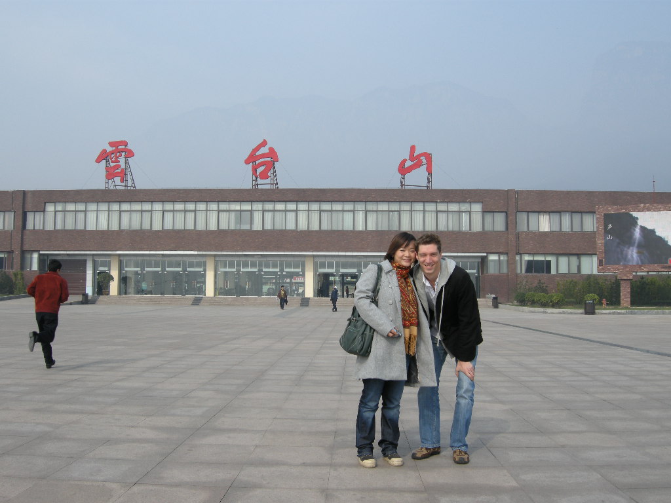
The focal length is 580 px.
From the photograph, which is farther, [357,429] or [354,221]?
[354,221]

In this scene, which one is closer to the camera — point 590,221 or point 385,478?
point 385,478

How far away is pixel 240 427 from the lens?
560cm

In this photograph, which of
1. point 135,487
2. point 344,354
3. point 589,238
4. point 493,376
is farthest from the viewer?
point 589,238

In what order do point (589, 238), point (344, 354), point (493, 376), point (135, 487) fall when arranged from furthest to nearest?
point (589, 238), point (344, 354), point (493, 376), point (135, 487)

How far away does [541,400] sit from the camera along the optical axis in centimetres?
705

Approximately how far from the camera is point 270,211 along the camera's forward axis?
47875 mm

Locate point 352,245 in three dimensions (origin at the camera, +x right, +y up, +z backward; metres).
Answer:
(1.41, 0.50, -47.12)

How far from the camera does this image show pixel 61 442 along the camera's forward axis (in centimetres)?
498

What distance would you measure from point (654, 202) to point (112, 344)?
45480 mm

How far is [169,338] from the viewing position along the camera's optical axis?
49.0 feet

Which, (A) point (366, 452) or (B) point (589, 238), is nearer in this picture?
(A) point (366, 452)

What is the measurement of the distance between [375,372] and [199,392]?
3.87 m

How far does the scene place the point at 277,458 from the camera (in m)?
4.61

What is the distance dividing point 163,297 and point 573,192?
3437cm

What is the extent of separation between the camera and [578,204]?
4684 cm

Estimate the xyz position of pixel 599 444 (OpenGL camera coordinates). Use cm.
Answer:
(230, -168, -505)

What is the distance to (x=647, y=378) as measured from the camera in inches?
340

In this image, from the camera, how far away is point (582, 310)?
31.6 m

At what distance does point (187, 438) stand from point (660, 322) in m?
23.3

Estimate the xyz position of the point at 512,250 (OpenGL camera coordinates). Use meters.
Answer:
(14.15, 0.08, -46.59)

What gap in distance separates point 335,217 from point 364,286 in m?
43.5

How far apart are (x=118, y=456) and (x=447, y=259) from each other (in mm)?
3062
